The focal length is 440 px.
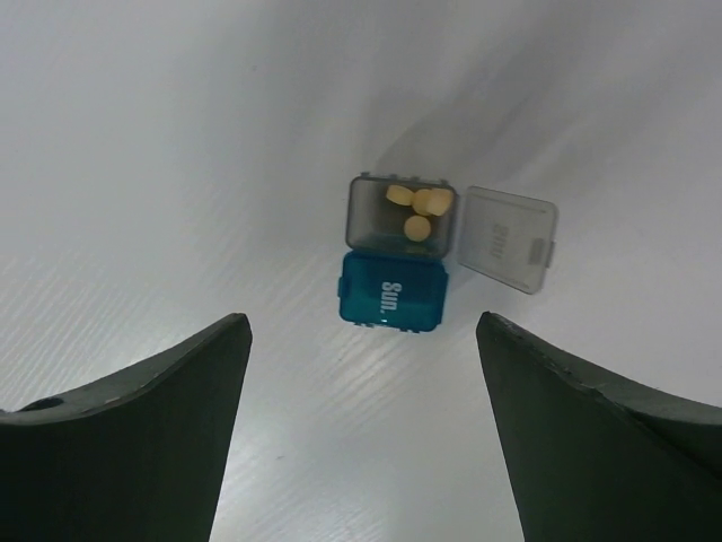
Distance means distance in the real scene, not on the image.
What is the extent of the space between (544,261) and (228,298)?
0.445 feet

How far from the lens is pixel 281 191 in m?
0.182

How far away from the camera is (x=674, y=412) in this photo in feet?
0.221

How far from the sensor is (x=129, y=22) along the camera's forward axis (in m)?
0.171

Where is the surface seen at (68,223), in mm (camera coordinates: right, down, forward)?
(-135, -23, 198)

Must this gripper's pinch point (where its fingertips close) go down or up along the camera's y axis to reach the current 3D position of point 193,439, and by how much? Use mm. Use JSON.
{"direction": "down", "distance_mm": 22}

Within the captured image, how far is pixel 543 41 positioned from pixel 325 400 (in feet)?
0.567

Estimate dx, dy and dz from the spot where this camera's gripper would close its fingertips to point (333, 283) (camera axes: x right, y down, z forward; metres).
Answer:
(-0.013, -0.012, 0.042)

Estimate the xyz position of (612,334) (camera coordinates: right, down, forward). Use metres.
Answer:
(0.103, 0.025, 0.183)

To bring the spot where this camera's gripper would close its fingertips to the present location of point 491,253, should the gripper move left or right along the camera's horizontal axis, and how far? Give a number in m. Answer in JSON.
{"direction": "right", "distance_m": 0.042}

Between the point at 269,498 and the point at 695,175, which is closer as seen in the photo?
the point at 695,175

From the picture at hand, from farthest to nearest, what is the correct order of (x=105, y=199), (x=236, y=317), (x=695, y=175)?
(x=105, y=199), (x=695, y=175), (x=236, y=317)

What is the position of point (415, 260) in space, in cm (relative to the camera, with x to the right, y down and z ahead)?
(1.8, -0.5, 16.2)

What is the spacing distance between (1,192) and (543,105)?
23.5 centimetres

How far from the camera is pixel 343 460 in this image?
217mm

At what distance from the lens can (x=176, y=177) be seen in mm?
186

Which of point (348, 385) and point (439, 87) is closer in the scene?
point (439, 87)

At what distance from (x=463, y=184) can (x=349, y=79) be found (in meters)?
0.059

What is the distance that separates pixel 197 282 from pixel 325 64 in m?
0.108

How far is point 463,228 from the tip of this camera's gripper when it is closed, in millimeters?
49

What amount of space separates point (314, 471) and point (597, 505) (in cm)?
17.2

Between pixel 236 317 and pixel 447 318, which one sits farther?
pixel 447 318

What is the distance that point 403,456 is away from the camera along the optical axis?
21.2 cm

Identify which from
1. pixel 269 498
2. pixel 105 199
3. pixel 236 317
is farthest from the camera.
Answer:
pixel 269 498

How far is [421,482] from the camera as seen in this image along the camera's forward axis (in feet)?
0.707

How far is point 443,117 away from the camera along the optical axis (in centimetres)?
16.7

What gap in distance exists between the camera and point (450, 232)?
0.161m
